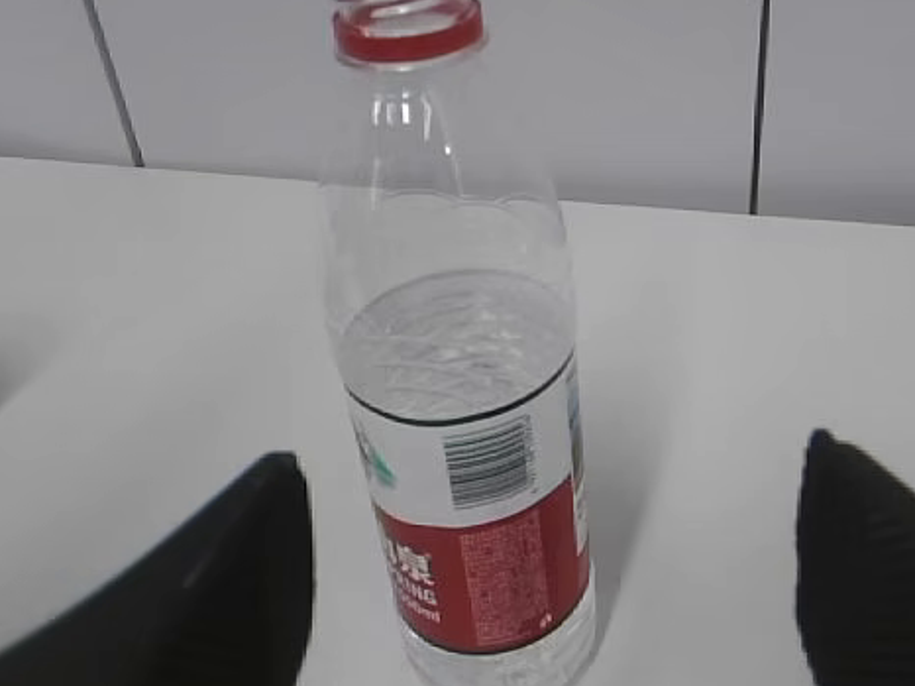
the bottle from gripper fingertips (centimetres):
10.8
